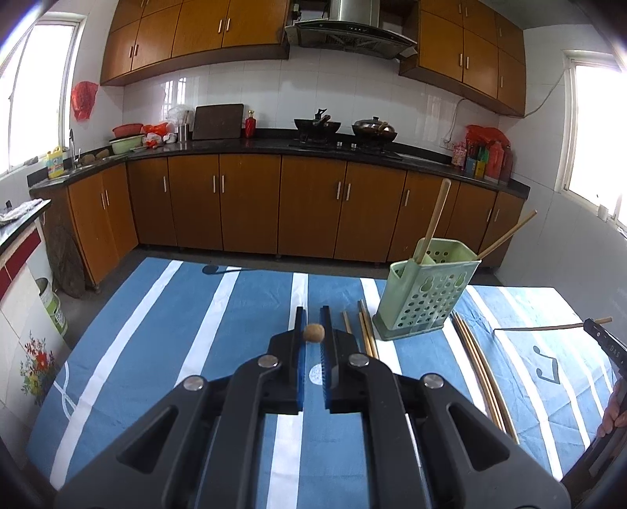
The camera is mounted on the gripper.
What is the depth separation between point <118, 325> and point <153, 206>, the farther of the two (m)? Return JSON. -> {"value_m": 1.13}
If I'm looking through this camera, how far away is point <327, 414> (m)? Return JSON. -> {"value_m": 0.23}
Say the depth of point <343, 224>. Answer in m. Return JSON. -> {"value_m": 1.52}
Measured from the camera, is point <139, 250> farther than point <115, 283>? Return JSON. -> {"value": true}
How much is the distance from point <327, 414> to point <139, 250> (m)? Return JSON. -> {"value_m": 1.94}
How far into the scene is point <428, 196>, counting from the camera (m)? Return JSON. -> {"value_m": 1.41}
